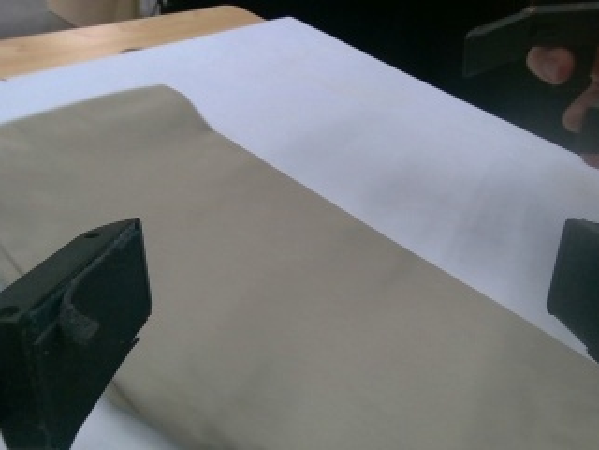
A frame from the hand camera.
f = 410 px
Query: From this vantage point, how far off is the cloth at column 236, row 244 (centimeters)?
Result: 24 cm
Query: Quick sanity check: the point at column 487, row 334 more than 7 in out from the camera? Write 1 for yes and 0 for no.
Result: 1
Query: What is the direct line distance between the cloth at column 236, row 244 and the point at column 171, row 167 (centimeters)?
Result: 8 cm
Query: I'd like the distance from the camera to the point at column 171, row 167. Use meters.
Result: 0.28 m
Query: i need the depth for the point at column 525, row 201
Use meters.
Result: 0.37 m
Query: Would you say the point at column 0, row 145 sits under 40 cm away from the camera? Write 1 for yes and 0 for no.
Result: 1
